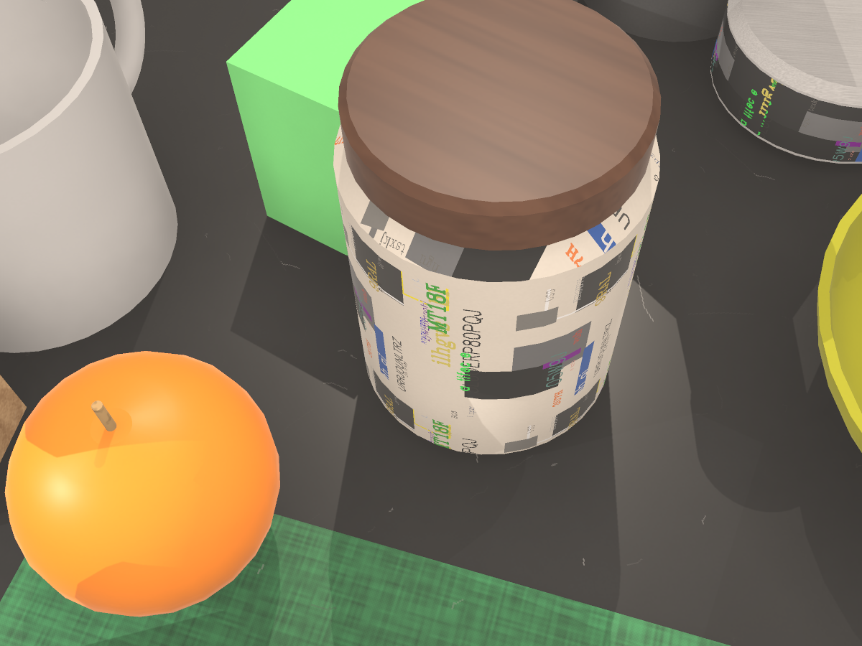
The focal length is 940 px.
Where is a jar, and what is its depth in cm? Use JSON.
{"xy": [494, 212], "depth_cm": 18.4}
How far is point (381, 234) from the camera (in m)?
0.204
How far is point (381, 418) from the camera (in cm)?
28.3
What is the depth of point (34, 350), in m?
0.299
